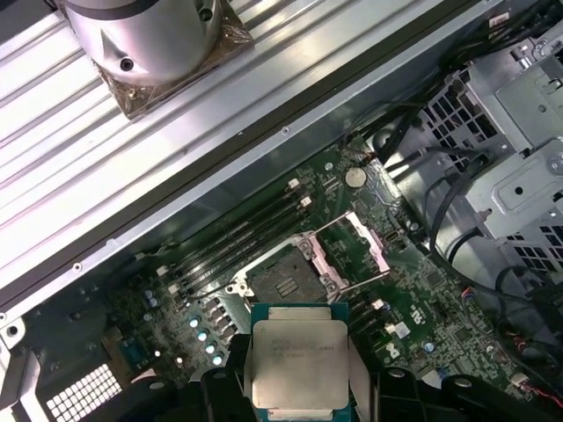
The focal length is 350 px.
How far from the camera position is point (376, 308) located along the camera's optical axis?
12.42 inches

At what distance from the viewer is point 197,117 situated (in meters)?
0.373

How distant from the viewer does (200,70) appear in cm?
36.7

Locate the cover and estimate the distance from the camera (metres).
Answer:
[369, 240], 0.338 metres

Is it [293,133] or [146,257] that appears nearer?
[293,133]

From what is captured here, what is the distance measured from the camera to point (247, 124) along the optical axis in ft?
1.204

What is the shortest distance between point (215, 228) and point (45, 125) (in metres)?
0.225

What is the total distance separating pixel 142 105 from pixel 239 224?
0.543 feet

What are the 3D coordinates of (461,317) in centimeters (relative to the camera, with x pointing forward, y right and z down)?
(33.0, 17.3, 9.8)

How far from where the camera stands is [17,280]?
0.625 ft

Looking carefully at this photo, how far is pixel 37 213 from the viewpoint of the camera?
1.206ft

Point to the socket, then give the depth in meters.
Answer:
(283,280), 0.333 meters

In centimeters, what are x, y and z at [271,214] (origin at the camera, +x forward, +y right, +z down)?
(33.8, -0.8, 0.0)

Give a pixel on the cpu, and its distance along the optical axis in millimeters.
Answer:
(299, 364), 154 millimeters

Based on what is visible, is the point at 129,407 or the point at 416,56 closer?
the point at 129,407

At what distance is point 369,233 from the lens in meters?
0.337

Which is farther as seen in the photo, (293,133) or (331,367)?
(293,133)

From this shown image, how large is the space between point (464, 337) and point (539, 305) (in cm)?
7.5

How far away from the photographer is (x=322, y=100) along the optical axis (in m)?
0.195

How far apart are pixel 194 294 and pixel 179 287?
20 millimetres
